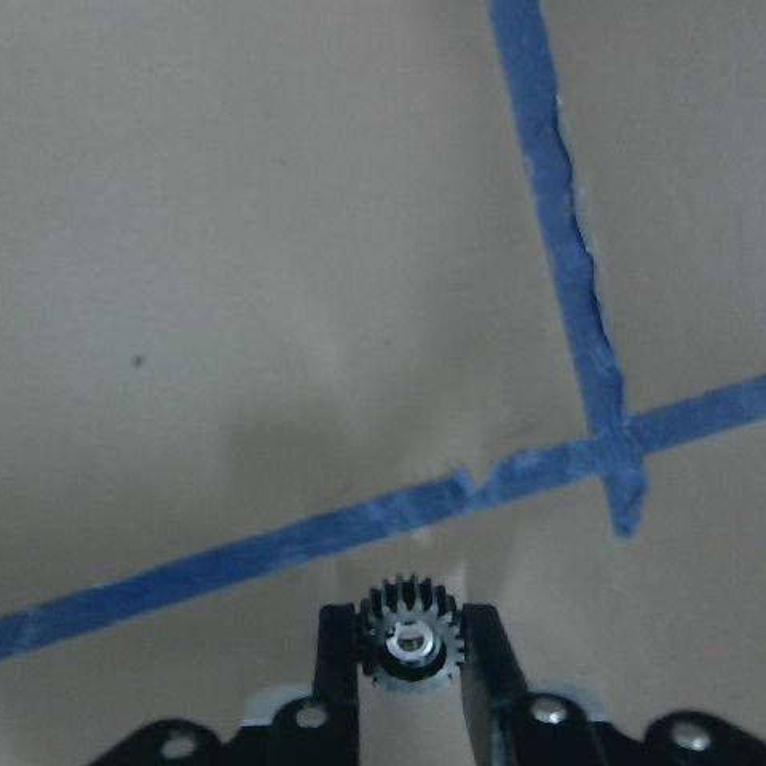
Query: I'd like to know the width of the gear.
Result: Approximately 19 mm.
